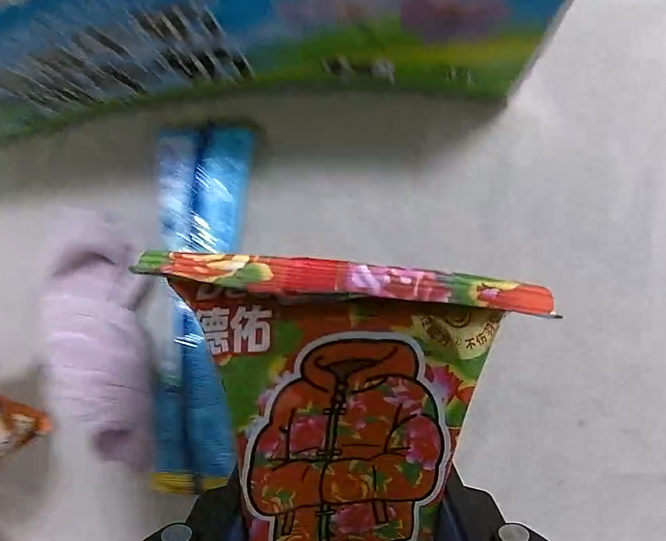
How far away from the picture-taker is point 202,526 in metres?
0.072

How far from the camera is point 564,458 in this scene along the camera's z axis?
0.164 metres

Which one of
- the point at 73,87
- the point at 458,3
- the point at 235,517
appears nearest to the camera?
the point at 235,517

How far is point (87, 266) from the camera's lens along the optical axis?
0.616 feet

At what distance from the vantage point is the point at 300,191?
0.618 feet

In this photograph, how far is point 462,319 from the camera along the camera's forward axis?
7.6 cm

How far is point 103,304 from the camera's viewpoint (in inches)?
7.03

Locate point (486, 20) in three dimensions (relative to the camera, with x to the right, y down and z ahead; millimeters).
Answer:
(46, -81, 109)

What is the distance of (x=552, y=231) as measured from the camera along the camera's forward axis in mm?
174

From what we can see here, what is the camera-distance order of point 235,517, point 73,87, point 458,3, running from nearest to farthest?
point 235,517, point 458,3, point 73,87

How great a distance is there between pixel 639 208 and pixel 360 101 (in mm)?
146

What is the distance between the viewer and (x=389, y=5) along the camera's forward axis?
0.109m

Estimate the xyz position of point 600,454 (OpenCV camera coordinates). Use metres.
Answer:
(0.133, 0.086, 0.162)

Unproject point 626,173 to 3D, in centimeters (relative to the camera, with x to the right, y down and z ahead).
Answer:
(14.5, -5.6, 17.0)

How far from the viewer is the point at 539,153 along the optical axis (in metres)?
0.176

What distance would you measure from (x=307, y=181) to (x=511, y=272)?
0.327ft

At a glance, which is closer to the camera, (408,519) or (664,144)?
(408,519)

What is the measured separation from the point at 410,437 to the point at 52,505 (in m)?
0.256

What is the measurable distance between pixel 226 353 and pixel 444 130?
15.1 centimetres

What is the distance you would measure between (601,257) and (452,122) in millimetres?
94

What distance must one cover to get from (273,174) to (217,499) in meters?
0.145

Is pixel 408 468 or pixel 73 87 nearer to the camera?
pixel 408 468
